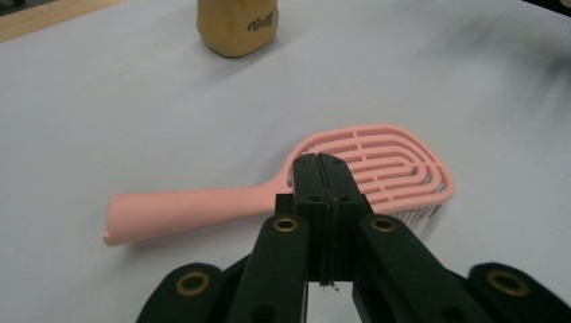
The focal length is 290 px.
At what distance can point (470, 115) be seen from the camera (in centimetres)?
27.8

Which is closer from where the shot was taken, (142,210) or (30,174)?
(142,210)

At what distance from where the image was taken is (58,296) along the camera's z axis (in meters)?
0.167

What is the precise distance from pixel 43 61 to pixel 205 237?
251mm

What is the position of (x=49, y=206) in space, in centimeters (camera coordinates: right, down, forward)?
(-16.2, 3.1, 19.8)

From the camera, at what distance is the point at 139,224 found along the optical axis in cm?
16.5

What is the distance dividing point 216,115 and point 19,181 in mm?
149

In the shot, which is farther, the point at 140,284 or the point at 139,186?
the point at 139,186

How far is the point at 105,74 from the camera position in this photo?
277 mm

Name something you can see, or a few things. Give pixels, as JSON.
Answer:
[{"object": "pink hairbrush", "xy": [283, 191]}]

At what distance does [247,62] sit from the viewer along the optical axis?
0.989 ft

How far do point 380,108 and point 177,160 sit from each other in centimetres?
18.7

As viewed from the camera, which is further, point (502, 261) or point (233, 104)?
point (233, 104)

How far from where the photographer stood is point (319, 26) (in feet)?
1.146

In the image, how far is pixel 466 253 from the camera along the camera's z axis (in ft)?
0.652

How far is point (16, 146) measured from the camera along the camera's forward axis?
0.224 metres

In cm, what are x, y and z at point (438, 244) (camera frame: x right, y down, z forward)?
(10.6, 5.7, 20.2)

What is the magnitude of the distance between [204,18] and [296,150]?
17.6cm
